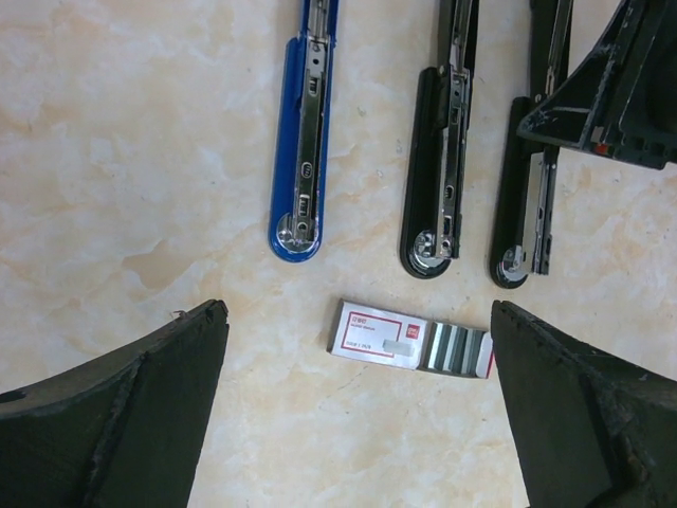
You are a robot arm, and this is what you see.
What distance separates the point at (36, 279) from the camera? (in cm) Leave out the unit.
28.5
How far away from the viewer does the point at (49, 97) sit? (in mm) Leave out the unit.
283
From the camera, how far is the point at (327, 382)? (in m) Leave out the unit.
0.334
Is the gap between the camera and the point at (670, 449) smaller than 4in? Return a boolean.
true
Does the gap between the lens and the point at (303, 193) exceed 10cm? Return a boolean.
true
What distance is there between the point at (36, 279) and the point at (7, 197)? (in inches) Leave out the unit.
2.0
